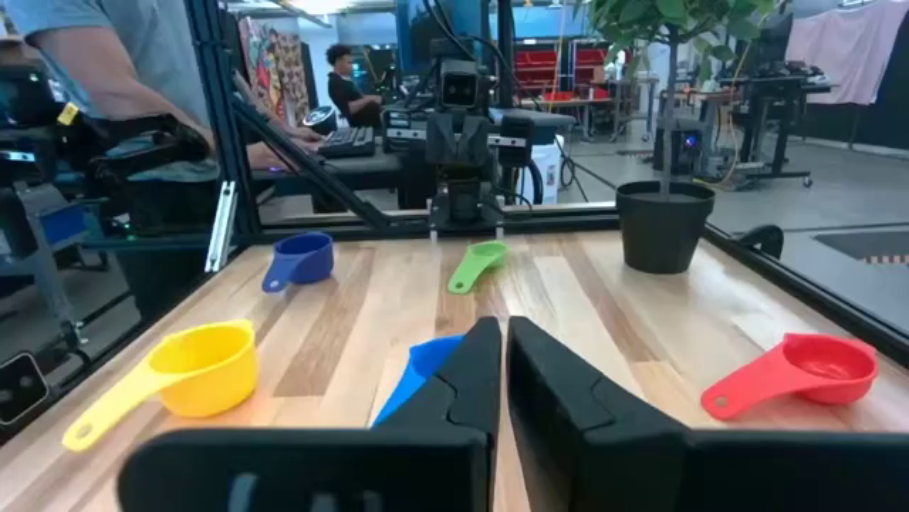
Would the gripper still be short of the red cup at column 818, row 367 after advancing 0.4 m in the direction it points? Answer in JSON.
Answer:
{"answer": false}
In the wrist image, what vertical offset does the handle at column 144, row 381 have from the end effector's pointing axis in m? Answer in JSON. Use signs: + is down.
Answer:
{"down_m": 0.147}
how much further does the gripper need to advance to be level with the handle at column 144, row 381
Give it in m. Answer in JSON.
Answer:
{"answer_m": 0.187}
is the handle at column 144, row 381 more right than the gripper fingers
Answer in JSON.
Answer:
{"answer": false}
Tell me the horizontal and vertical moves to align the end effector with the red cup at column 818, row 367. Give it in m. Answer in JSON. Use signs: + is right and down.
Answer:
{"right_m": 0.278, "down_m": 0.156}
